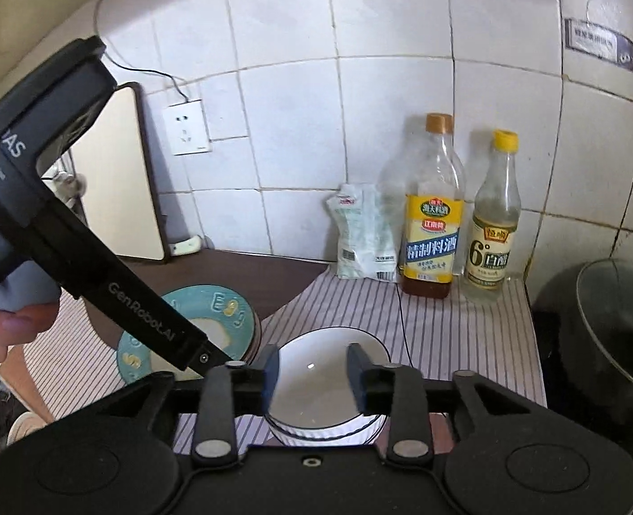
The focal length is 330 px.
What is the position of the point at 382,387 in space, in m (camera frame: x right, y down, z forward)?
(0.020, 0.039, 0.094)

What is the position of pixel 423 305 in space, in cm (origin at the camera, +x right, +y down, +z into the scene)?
(15.2, 6.6, 45.0)

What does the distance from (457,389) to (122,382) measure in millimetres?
408

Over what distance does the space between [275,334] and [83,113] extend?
0.358 meters

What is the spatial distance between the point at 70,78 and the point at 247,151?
16.08 inches

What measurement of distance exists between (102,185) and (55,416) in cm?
45.3

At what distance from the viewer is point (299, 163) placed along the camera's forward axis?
48.6cm

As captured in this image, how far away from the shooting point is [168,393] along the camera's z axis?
7.5cm

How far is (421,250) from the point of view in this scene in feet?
1.396

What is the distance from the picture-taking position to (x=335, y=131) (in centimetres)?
44.2

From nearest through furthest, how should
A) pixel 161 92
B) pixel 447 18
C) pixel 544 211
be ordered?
pixel 447 18 < pixel 544 211 < pixel 161 92

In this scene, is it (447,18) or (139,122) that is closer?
(447,18)

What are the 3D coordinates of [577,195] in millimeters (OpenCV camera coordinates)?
(380, -97, 368)

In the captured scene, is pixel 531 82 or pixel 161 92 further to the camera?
pixel 161 92

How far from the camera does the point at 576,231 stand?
39.4 centimetres

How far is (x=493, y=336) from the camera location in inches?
15.16

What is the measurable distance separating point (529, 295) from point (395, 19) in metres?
0.468

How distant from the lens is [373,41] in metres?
0.357

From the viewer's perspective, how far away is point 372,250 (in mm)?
474

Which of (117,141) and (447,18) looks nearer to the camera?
(447,18)

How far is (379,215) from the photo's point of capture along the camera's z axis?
1.546 ft

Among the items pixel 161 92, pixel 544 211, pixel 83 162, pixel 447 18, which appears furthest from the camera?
pixel 83 162

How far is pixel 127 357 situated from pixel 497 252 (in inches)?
19.53
